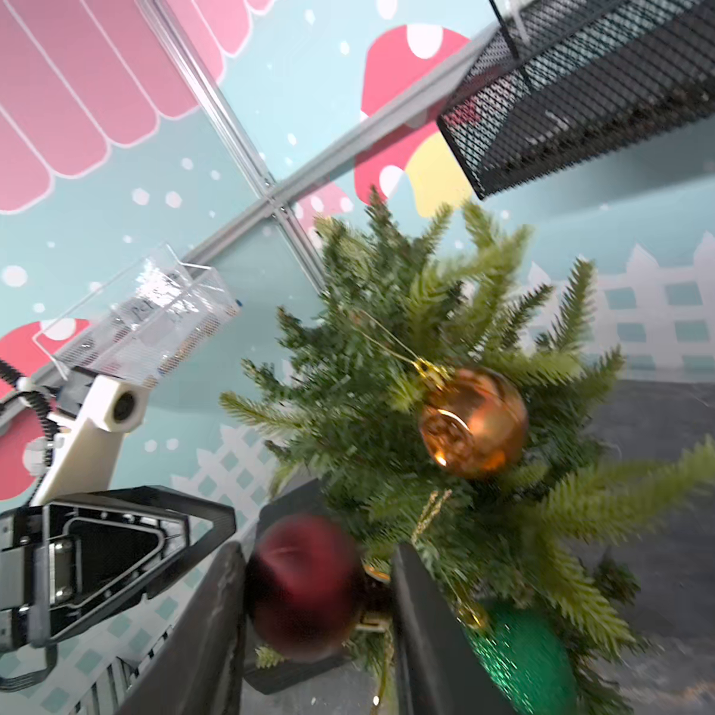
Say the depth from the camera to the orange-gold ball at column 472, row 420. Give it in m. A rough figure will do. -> Roughly 0.17 m.
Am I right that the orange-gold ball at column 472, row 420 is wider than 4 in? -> No.
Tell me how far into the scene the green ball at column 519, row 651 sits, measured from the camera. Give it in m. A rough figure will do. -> Roughly 0.18 m.
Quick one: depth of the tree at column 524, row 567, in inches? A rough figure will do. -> Roughly 8 in.
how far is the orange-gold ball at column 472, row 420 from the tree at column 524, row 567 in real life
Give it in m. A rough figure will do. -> Roughly 0.09 m.
